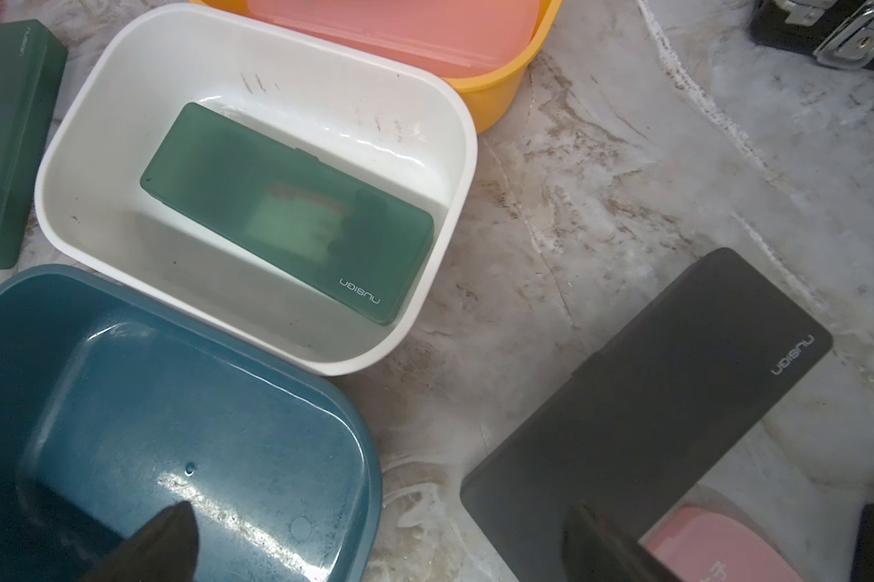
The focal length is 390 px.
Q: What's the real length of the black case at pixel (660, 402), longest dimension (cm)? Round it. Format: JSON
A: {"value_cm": 20}
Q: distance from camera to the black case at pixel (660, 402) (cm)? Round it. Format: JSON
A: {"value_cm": 20}
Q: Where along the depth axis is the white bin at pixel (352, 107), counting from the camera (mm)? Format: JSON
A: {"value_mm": 259}
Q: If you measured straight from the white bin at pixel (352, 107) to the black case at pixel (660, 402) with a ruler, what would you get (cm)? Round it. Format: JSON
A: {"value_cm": 24}
